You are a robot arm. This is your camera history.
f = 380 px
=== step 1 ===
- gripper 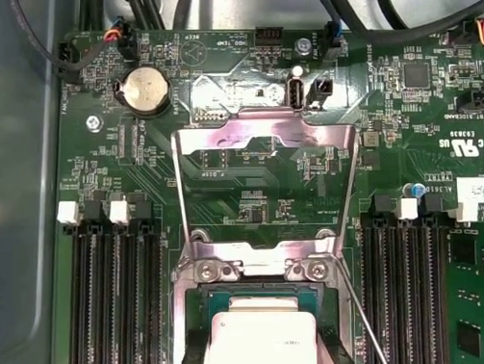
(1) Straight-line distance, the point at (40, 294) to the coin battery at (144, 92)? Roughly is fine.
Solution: 0.10 m
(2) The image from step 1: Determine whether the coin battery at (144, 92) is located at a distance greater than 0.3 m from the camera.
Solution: no
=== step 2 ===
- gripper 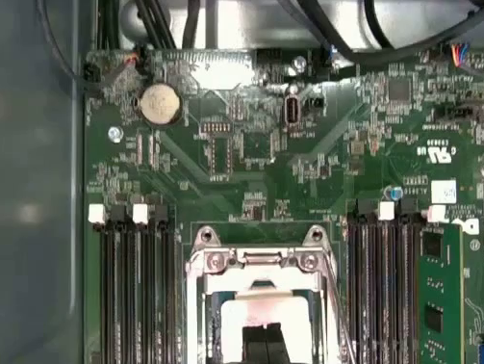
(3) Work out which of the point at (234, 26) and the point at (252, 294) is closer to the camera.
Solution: the point at (252, 294)
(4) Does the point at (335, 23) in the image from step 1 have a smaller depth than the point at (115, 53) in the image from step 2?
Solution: yes
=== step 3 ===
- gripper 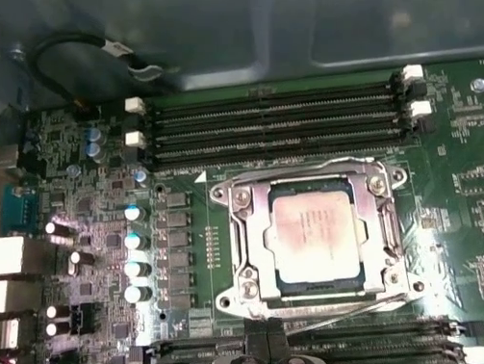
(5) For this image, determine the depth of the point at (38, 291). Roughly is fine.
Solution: 0.19 m
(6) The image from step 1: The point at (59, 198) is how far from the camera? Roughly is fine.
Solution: 0.17 m
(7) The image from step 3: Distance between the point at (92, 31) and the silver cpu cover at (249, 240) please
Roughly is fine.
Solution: 0.12 m
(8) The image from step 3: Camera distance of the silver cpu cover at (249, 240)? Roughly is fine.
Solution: 0.19 m
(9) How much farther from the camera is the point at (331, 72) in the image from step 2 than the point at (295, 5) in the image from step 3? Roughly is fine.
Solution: 0.03 m
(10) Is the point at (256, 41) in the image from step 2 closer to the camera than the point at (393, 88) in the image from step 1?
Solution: no
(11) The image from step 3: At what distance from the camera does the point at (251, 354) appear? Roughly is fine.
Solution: 0.13 m
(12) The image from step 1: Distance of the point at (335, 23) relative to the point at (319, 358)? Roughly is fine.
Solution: 0.14 m
